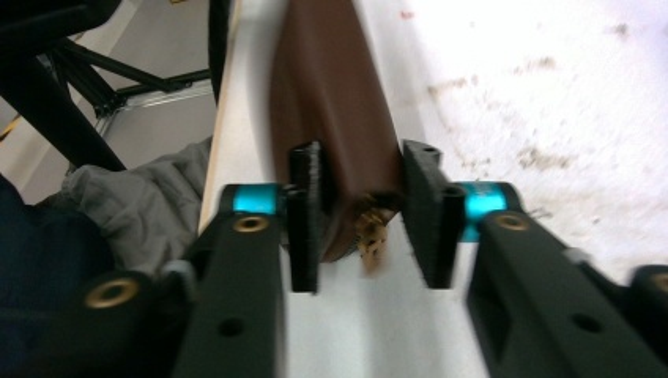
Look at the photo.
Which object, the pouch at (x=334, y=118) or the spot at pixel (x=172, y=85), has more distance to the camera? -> The spot at pixel (x=172, y=85)
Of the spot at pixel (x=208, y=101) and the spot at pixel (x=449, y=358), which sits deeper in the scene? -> The spot at pixel (x=208, y=101)
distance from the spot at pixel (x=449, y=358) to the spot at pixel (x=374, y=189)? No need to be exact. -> 3 inches
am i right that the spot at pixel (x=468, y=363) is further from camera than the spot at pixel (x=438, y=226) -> Yes
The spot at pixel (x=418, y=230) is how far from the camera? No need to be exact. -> 4 inches
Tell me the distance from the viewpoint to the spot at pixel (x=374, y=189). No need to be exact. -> 4 inches
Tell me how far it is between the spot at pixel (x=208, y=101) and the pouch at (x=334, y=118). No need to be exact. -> 55 inches
